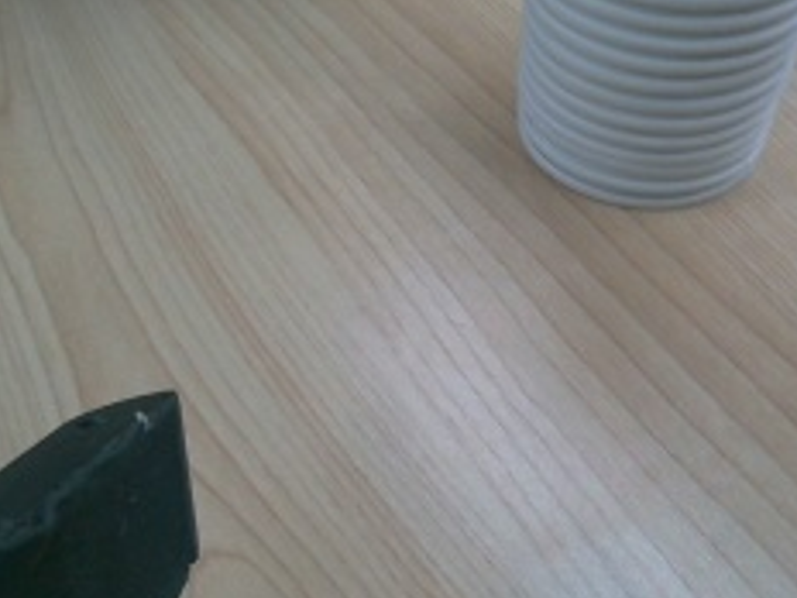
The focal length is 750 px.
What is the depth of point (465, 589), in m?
0.15
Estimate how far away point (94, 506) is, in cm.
6.8
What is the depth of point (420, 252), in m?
0.20
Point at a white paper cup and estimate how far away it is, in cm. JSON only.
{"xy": [661, 36], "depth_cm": 16.3}
